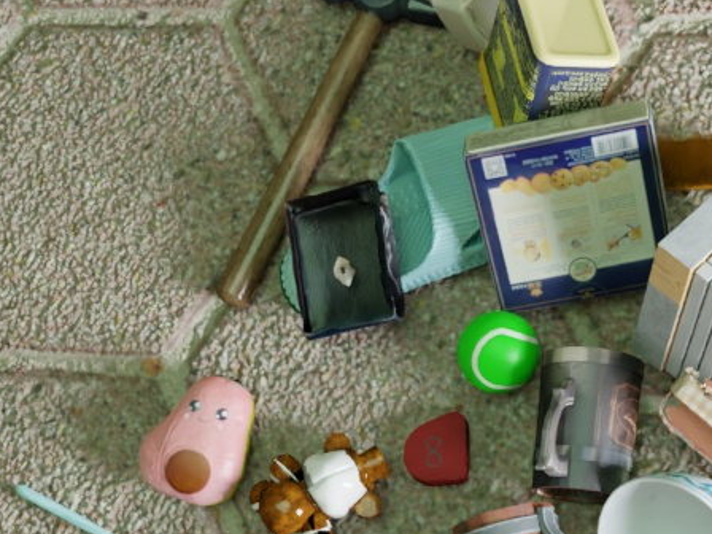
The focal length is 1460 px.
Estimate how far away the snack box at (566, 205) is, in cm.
113.3
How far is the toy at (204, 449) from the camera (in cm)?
120.0
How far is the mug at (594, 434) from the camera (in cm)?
110.6
